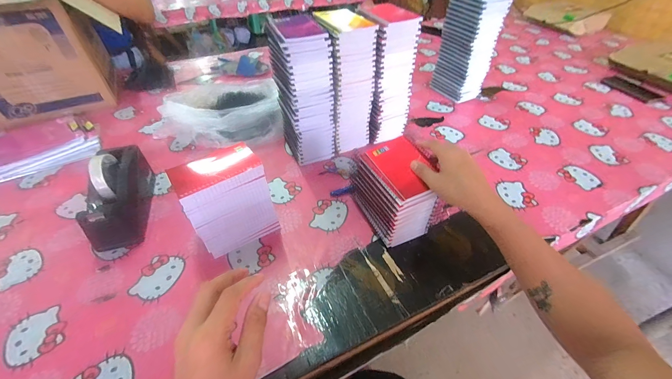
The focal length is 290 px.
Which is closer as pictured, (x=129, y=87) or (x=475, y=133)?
(x=475, y=133)

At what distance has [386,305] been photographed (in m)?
0.46

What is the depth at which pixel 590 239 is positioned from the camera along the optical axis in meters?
1.67

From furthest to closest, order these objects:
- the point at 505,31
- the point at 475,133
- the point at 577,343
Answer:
1. the point at 505,31
2. the point at 475,133
3. the point at 577,343

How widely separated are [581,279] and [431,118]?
0.61 m

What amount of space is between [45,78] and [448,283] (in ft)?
3.83

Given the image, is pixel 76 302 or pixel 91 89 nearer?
pixel 76 302

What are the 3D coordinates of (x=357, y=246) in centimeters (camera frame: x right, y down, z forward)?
(4.1, 10.6, 53.5)

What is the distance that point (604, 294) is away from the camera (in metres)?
0.33

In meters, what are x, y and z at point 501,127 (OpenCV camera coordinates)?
(0.473, -0.176, 0.824)

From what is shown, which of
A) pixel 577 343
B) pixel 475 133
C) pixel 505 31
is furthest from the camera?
pixel 505 31

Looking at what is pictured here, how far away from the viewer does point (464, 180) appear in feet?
1.33

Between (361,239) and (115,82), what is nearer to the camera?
(361,239)

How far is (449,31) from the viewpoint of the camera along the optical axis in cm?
85.7

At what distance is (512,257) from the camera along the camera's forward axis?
379 millimetres

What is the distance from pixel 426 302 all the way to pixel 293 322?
21.4 centimetres

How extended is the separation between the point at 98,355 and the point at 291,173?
450 mm

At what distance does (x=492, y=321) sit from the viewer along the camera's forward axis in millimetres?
1255

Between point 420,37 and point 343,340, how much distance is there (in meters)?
1.37

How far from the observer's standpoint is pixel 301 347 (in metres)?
0.41

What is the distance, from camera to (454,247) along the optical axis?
0.53 m

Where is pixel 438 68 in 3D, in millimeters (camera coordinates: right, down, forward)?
(335, -395, 946)

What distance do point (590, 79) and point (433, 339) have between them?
46.60 inches
